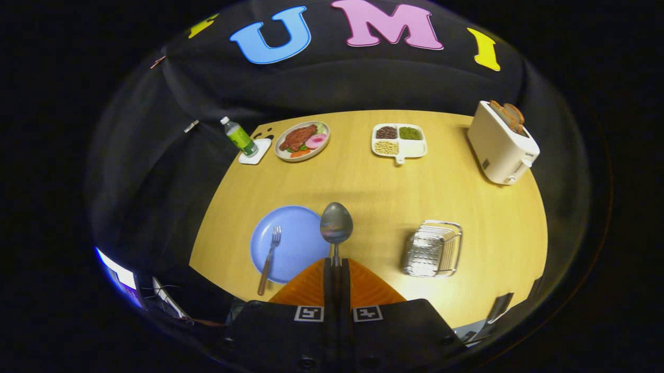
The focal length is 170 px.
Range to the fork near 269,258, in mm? 344 mm
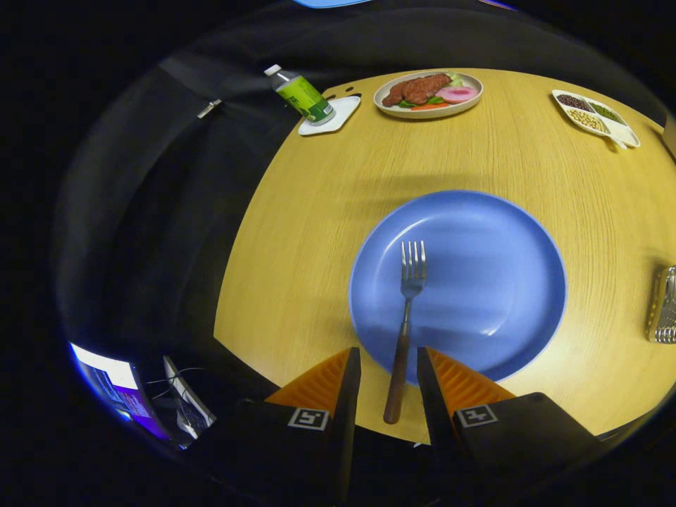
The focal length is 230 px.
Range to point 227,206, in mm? 748 mm
